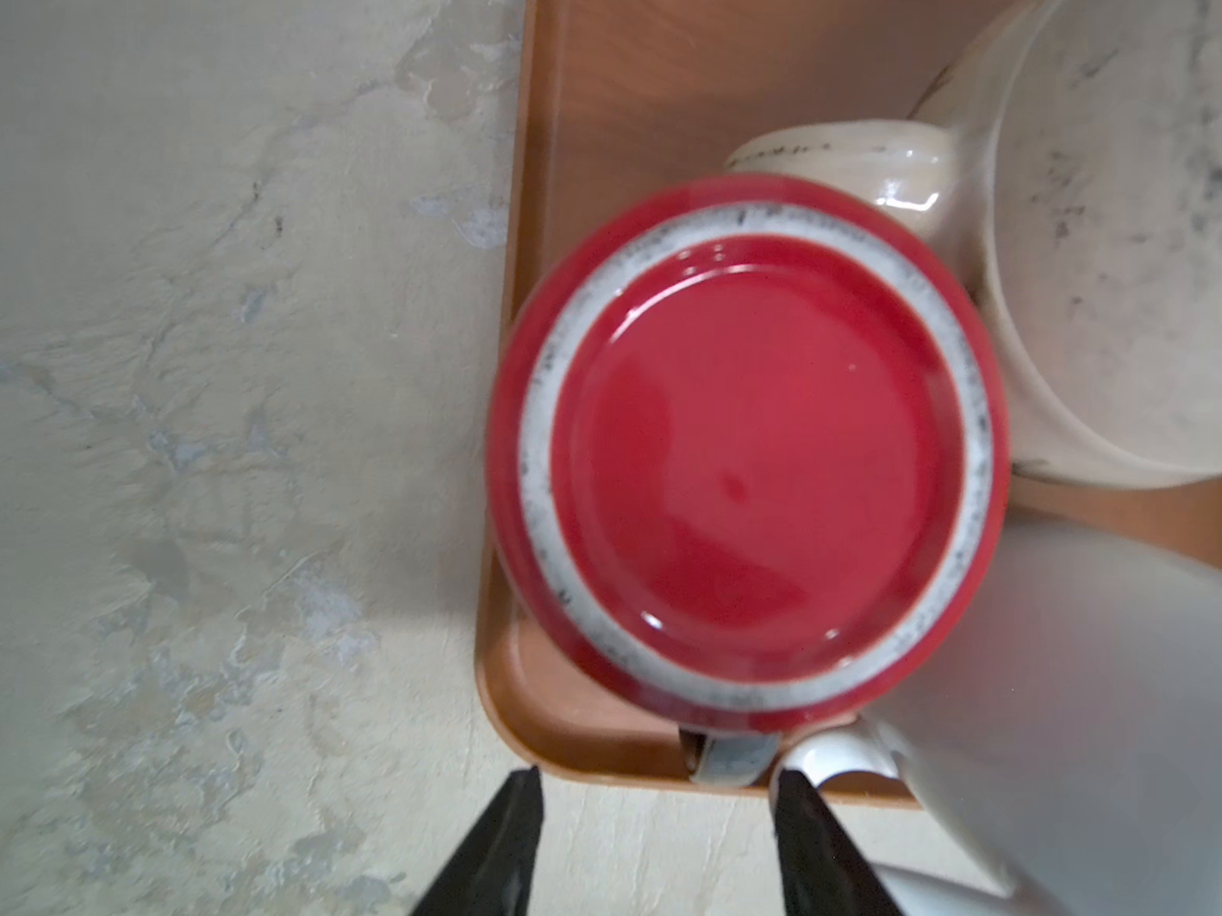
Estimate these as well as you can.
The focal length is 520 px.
Locate the red mug located at x=748, y=469 first; is the cream mug located at x=1159, y=173 on its left or right side in the image?

right

Is the cream mug located at x=1159, y=173 sitting left or right of the orange tray located at x=654, y=83 in the photo?

right

Is the width of the red mug located at x=748, y=469 small enough for fingers that open to 16 centimeters? Reply YES or NO.

YES.

If the robot picked up the orange tray located at x=654, y=83 and carried it to the red mug located at x=748, y=469, would that object end up farther from the camera or closer to it than where it started?

closer

Does the orange tray located at x=654, y=83 lie closer to the camera than the cream mug located at x=1159, y=173, or farther from it?

farther

Take the red mug located at x=748, y=469 as the reference point: in the frame, is the cream mug located at x=1159, y=173 up or down from it?

up

The red mug located at x=748, y=469 doesn't move. Which direction in the frame, up or down, does the orange tray located at x=654, y=83 have to travel to reach it?

down

